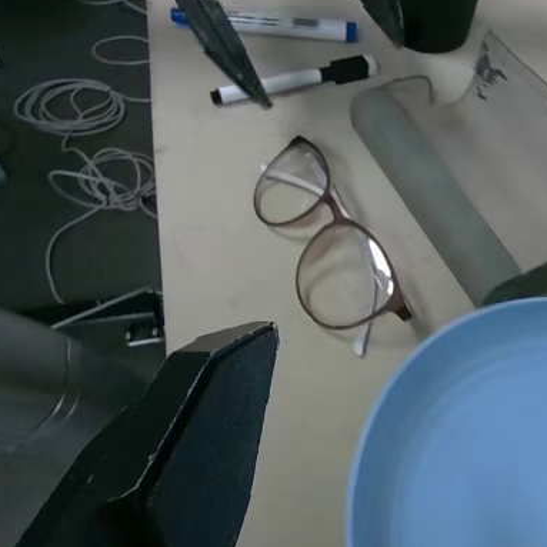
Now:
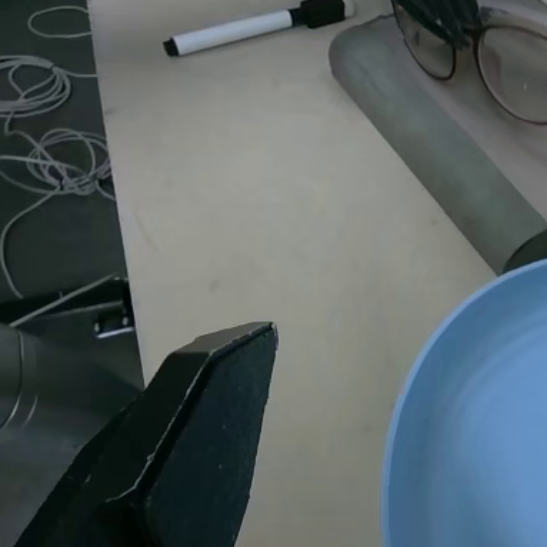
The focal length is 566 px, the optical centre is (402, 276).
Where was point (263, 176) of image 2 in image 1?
[284, 212]
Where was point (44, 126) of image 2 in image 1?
[98, 145]
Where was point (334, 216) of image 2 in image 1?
[342, 250]
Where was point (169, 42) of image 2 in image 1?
[215, 92]
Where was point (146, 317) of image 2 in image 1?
[175, 325]
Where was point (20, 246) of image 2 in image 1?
[65, 255]
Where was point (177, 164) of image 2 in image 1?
[213, 198]
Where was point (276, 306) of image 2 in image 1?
[285, 322]
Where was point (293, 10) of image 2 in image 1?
[323, 69]
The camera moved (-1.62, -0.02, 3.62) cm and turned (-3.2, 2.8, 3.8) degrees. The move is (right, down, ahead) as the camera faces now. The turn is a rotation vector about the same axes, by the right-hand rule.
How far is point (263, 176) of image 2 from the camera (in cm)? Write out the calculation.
Same point in image 1: (284, 212)
Lens distortion: small
With the camera's turn undone = (284, 212) rotated by (3.2, -2.8, -3.8) degrees = (249, 188)
Parallax in x = 249 - 263 = -14 px
Pixels from centre = 249 - 402 = -153 px
Depth = (focal length · move right - pixels from centre · move ahead) / parallax = (566 · (-1.62) - (-153) · 3.62) / (-14) = (-916.92 - (-553.86)) / (-14) = -363.06 / (-14) = 25.9 cm
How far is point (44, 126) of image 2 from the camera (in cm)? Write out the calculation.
Same point in image 1: (98, 145)
Lens distortion: too large to triangulate
Depth by eye ≈ 116.8 cm
